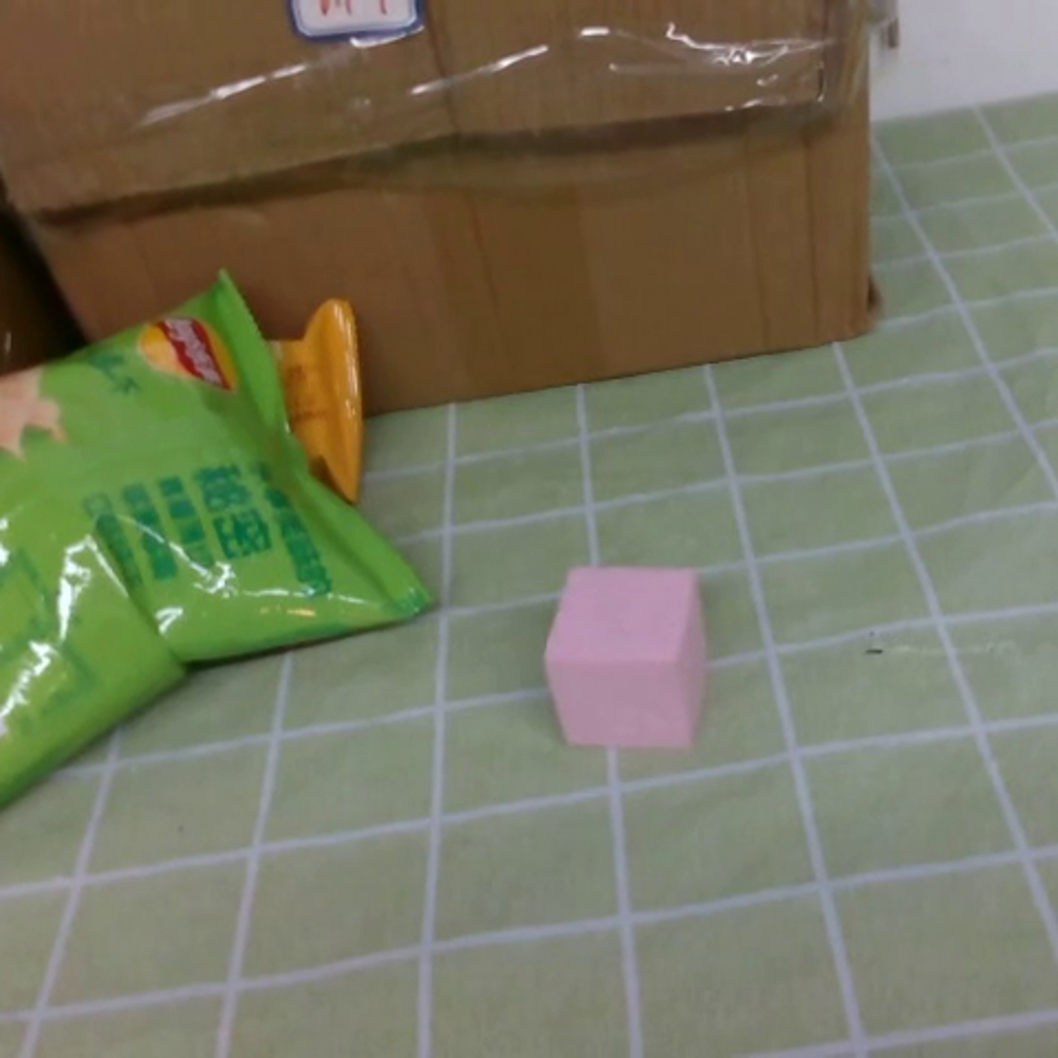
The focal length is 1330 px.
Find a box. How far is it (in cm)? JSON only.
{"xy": [552, 192], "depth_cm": 45.1}
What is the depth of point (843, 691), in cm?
38.4
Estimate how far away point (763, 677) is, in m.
0.392
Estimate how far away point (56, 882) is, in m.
0.368
